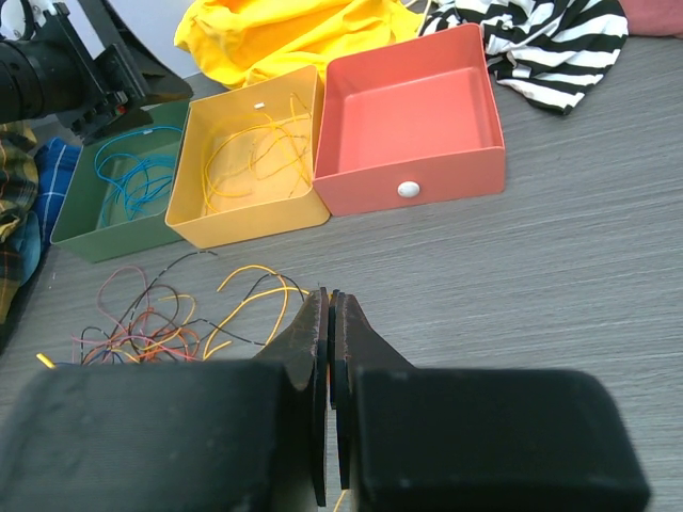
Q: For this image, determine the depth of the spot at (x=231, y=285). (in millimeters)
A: 471 millimeters
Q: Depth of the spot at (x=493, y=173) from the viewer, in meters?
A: 0.392 meters
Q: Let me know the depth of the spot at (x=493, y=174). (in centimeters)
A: 39.3 centimeters
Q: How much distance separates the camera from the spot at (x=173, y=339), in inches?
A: 18.0 inches
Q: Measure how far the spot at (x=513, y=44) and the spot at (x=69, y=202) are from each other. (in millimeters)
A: 589 millimeters
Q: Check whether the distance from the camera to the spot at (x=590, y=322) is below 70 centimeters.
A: yes
